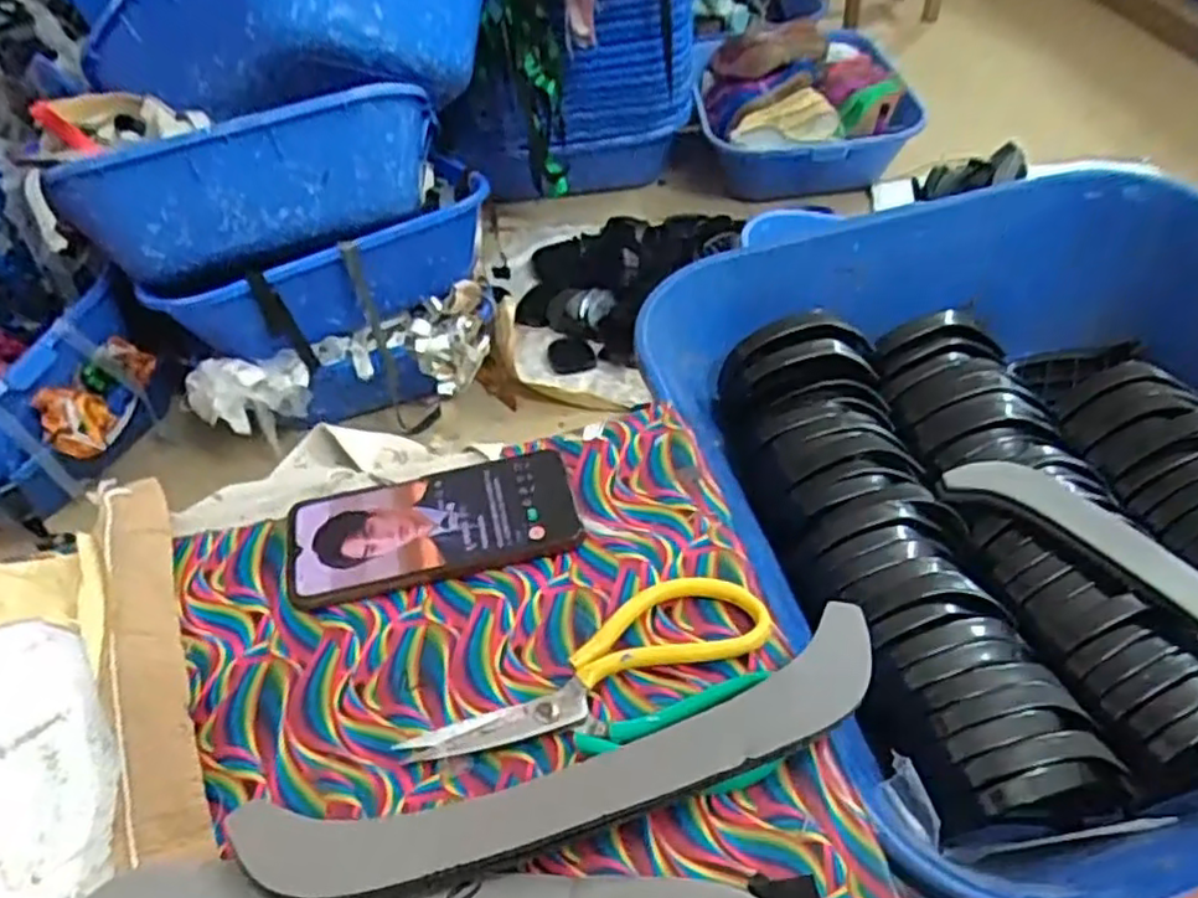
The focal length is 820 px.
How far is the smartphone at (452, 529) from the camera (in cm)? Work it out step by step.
Edge pixels: (286, 562), (574, 497)
Physical span across the line of sight ≈ 17.0 cm
Span in pixels = √((574 − 286)² + (562 − 497)²) = 295 px
Distance = focal length × physical span ÷ span in pixels = 820 × 17.0 ÷ 295 = 47.3 cm
